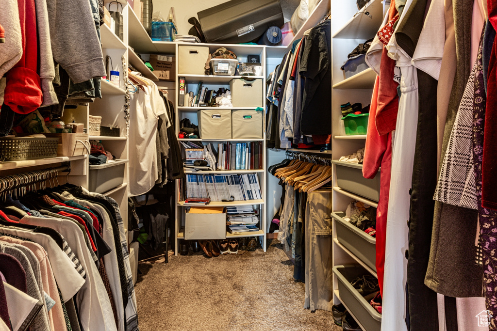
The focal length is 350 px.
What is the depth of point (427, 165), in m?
1.340
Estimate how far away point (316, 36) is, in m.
2.340
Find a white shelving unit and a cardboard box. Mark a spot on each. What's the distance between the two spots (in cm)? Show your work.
White shelving unit: at (193, 119), depth ≈ 372.0 cm
Cardboard box: at (205, 226), depth ≈ 334.2 cm
Difference across the image ≈ 107.6 cm
Depth difference = 372.0 - 334.2 = 37.8 cm
Straight-line distance = sqrt(difference across the image^2 + depth difference^2) = sqrt(107.6^2 + 37.8^2) = 114.0 cm
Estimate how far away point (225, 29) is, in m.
3.356
